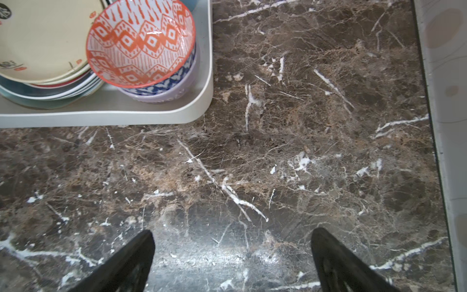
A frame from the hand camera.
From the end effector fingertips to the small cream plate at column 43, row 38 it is 35 cm.
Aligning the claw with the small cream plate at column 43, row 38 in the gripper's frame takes 26 cm left and 11 cm up.
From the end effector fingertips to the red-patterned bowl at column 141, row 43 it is 24 cm.
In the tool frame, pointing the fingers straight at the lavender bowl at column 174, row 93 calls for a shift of 7 cm left and 5 cm up.
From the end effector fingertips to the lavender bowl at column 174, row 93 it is 16 cm.
